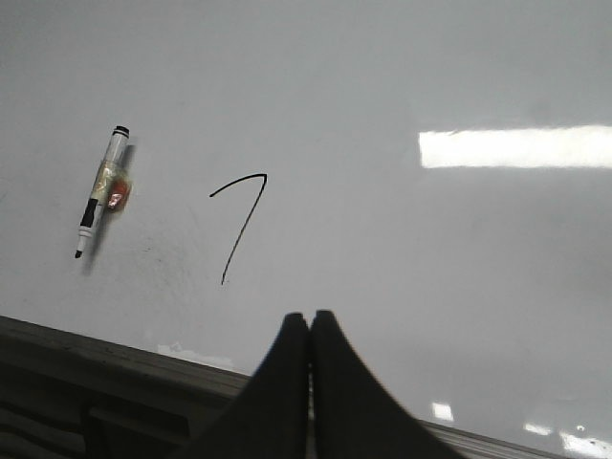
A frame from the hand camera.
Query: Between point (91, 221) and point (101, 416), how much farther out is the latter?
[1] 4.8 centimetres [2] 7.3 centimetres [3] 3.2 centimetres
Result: 2
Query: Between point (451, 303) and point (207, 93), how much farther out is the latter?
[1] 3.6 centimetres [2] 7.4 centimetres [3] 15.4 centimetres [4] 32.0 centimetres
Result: 3
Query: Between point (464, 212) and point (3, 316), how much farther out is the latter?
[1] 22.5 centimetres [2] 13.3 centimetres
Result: 2
